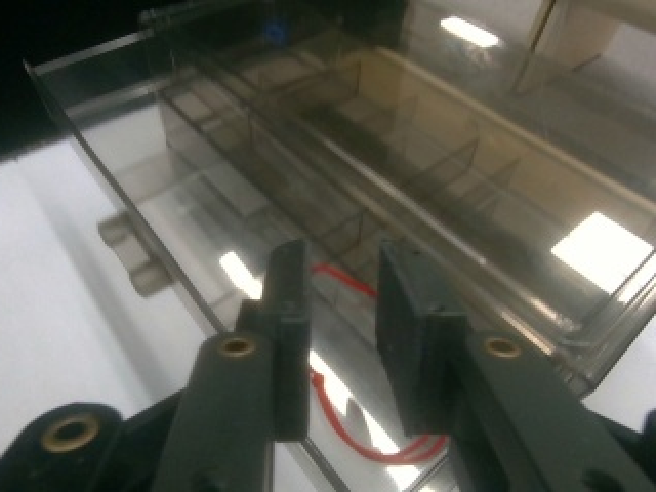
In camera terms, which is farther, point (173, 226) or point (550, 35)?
point (550, 35)

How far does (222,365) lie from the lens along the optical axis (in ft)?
0.212

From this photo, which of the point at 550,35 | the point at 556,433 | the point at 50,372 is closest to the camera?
the point at 556,433

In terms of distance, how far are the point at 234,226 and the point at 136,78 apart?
95 mm

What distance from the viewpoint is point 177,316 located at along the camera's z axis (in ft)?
0.751

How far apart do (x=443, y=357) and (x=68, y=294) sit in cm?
22.4

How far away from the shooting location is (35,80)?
192 millimetres

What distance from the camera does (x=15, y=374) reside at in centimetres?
20.3

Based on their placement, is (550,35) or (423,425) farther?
(550,35)

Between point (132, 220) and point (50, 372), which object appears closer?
point (132, 220)

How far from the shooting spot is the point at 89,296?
23.3cm

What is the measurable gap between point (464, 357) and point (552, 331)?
0.058m

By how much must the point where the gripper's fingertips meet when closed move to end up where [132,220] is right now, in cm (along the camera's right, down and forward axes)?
(-6.9, -1.5, 3.5)

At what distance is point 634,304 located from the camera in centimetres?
12.2

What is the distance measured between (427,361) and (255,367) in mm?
29

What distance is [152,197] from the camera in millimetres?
280

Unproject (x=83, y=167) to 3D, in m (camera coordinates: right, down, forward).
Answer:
(-0.168, -0.054, 0.295)

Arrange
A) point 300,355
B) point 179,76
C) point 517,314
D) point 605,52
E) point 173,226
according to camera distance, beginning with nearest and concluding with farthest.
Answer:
1. point 300,355
2. point 517,314
3. point 179,76
4. point 173,226
5. point 605,52

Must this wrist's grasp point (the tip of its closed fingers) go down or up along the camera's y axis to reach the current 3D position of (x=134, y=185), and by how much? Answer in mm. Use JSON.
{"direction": "up", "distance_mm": 46}

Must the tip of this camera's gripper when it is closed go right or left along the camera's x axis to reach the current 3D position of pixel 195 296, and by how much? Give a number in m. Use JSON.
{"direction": "left", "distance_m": 0.037}

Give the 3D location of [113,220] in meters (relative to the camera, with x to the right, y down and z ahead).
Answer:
(-0.074, -0.009, 0.151)

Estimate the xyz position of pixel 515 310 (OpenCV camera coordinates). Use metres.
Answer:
(0.050, 0.017, 0.121)

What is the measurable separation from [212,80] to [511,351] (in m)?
0.188

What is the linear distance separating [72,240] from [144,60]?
0.369 feet

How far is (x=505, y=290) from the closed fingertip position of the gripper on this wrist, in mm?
46

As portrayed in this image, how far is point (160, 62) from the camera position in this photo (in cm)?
23.0

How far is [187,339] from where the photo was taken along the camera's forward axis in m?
0.221
